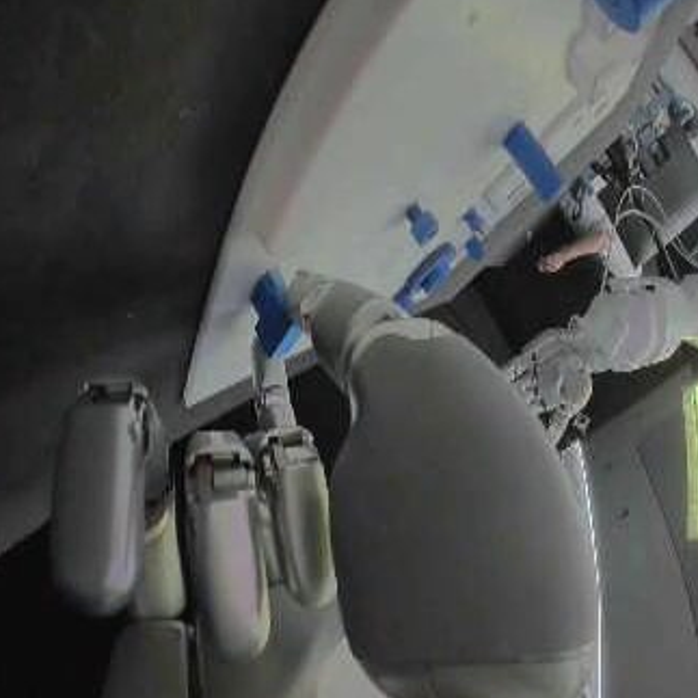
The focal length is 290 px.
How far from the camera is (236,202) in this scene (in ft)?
0.31

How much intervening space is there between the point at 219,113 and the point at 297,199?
0.03m

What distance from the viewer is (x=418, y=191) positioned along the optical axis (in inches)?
5.20

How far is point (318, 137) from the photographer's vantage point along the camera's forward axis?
0.241 feet

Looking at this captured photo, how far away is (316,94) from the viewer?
0.226 feet

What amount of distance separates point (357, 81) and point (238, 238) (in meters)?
0.06

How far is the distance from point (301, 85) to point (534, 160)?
0.12 metres

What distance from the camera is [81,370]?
3.45 inches

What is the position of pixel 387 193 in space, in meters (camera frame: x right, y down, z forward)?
(0.016, -0.052, 0.117)

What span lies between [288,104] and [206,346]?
10.0 cm

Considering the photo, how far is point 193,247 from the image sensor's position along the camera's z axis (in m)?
0.10

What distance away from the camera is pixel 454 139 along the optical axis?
111 millimetres

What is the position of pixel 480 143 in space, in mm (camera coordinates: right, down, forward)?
(65, -84, 127)

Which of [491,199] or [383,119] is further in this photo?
[491,199]

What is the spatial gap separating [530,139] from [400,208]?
0.08 meters

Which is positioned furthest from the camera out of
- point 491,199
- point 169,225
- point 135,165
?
point 491,199

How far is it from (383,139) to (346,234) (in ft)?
0.14

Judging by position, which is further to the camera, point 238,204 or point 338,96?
point 238,204

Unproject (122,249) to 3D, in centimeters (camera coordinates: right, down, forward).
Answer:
(-7.0, -2.8, 7.5)

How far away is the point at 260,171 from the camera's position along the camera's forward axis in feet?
0.28

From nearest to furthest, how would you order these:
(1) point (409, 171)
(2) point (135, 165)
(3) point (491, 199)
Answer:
(2) point (135, 165) < (1) point (409, 171) < (3) point (491, 199)

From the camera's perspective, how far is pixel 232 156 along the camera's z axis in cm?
8.2

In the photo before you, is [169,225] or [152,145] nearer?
[152,145]
